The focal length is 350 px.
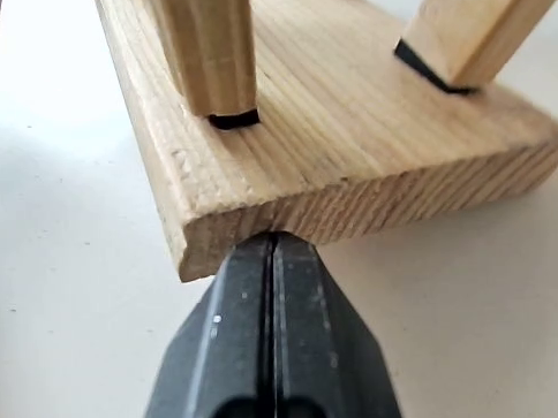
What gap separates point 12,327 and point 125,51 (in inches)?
5.62

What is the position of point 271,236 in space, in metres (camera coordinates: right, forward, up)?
(-0.002, 0.092, -0.007)

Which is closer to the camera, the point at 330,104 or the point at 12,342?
the point at 330,104

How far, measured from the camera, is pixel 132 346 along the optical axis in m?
0.15

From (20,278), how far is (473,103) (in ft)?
0.75

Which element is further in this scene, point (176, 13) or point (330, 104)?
point (330, 104)

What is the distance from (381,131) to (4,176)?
0.26m

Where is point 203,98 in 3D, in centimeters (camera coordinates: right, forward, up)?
(-2.1, 10.1, 3.1)

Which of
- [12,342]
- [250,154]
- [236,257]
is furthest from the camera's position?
[12,342]

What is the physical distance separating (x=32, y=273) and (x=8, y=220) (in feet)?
0.18

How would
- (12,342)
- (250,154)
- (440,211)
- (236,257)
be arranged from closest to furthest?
1. (236,257)
2. (250,154)
3. (440,211)
4. (12,342)

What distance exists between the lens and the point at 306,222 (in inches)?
3.92

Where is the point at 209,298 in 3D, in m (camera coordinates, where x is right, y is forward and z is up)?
(-0.014, 0.069, -0.018)

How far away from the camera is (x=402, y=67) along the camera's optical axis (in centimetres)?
13.8

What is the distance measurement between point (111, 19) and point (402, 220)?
155 mm

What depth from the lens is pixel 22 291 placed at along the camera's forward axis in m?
0.18

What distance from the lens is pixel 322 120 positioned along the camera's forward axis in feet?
0.37

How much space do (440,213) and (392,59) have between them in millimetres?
66

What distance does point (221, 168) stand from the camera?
0.10m

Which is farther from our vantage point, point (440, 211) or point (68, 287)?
point (68, 287)

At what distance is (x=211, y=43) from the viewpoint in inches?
3.53

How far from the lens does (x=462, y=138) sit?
111mm

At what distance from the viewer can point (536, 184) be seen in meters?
0.13
